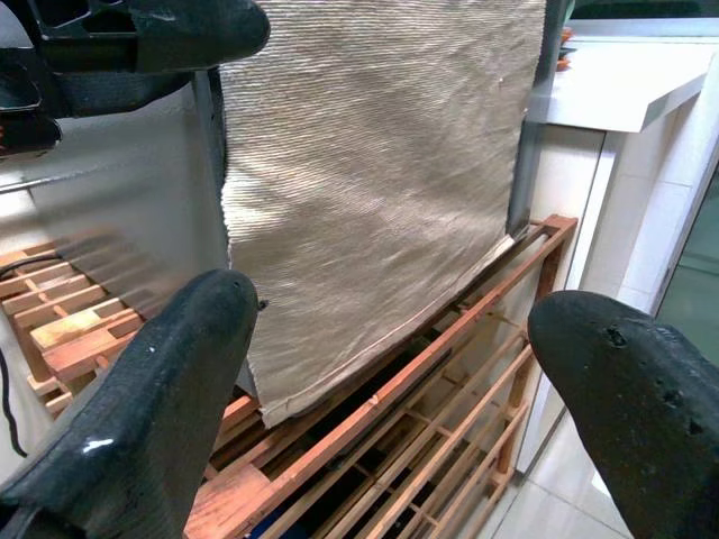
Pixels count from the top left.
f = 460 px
please estimate depth for the spot at pixel x=87, y=110
No need to be exact.
Answer: about 145 millimetres
Tell me the distance between the spot at pixel x=282, y=200 and the spot at pixel x=205, y=498. No need to be exact.
Answer: about 177 millimetres
Say whether the spot at pixel x=75, y=293 sits closer to the lens than the spot at pixel x=300, y=326 does. Write 1 for yes and 0 for no.
Answer: 0
How far is the spot at pixel x=300, y=326 from the spot at pixel x=258, y=201? No need to be exact.
Answer: about 85 millimetres
how far away is the spot at pixel x=282, y=200 from the camera in this shot
No need to be exact.
Answer: about 229 millimetres
Measure how far the spot at pixel x=87, y=110 and the spot at pixel x=445, y=504 are from each other. No need to be exact.
Answer: about 737 millimetres
How far does the camera sit from the spot at pixel x=445, y=504? No need to be exact.
Answer: about 699 millimetres
Can you tell how far the spot at pixel x=205, y=498 is from the camera? No need to be exact.
Answer: about 256 millimetres
